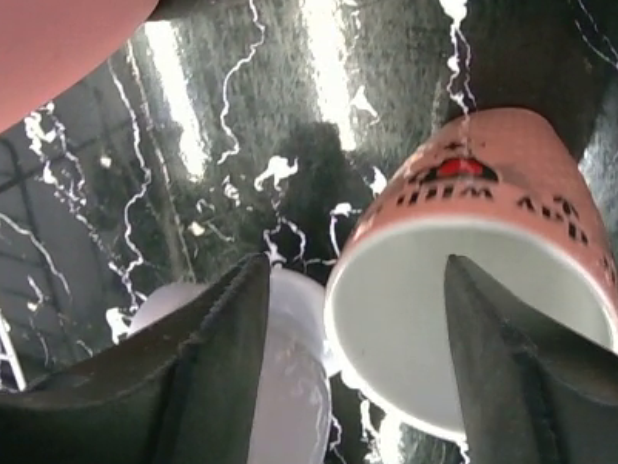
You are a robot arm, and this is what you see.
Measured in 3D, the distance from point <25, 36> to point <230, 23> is 8.4 centimetres.
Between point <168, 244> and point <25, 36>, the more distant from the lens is point <168, 244>.
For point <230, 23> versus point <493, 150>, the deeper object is point <230, 23>.
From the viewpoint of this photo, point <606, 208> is 19.8 centimetres away.
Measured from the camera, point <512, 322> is 9.7 centimetres away.
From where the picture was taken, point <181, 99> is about 23.7 centimetres away.
